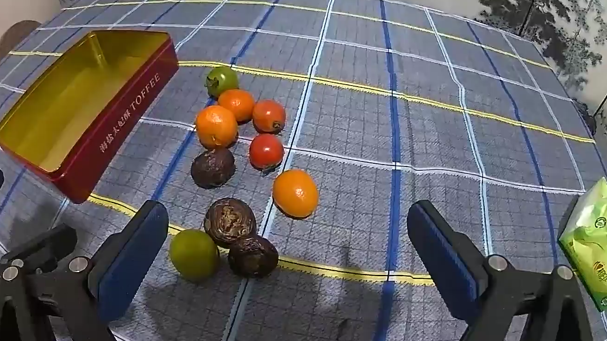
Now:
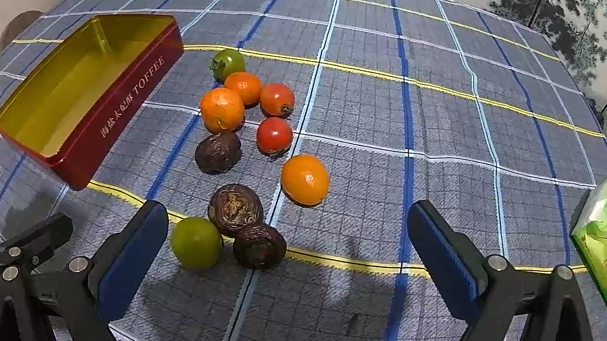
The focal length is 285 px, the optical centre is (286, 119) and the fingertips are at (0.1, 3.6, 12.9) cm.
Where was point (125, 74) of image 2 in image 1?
[123, 90]
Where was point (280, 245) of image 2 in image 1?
[273, 256]
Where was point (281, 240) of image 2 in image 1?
[273, 251]
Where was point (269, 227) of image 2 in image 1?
[261, 239]
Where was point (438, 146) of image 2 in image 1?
[425, 158]
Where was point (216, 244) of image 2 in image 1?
[212, 255]
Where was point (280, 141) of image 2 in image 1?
[272, 157]
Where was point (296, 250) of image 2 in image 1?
[288, 260]
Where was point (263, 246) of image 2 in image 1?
[256, 256]
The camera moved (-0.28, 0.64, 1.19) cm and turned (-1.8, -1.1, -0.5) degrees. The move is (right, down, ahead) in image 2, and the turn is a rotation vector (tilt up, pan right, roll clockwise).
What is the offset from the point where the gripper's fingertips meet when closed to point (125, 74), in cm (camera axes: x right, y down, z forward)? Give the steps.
Match in image 1: (123, 90)
Lens distortion: too large to triangulate
Estimated depth ≈ 25.3 cm
Right of the camera ≈ -16.3 cm
Down from the camera ≈ -4.6 cm
Offset = (right, down, depth) − fingertips = (-16.3, -4.6, 25.3) − (0.1, 3.6, 12.9) = (-16.4, -8.2, 12.4) cm
If I closed now, would that point be between the fingertips? no
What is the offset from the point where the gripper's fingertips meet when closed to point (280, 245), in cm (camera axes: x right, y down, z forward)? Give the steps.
Match in image 1: (273, 256)
Lens distortion: small
Corrected for the turn = (273, 256) rotated by (1.8, 1.1, 0.5) degrees = (277, 245)
Parallax in x = 277 − 280 = -3 px, too small to triangulate
Estimated depth ≈ 17.3 cm
Right of the camera ≈ -0.4 cm
Down from the camera ≈ 8.2 cm
Offset = (right, down, depth) − fingertips = (-0.4, 8.2, 17.3) − (0.1, 3.6, 12.9) = (-0.5, 4.6, 4.4) cm
If I closed now, would that point be between the fingertips? no
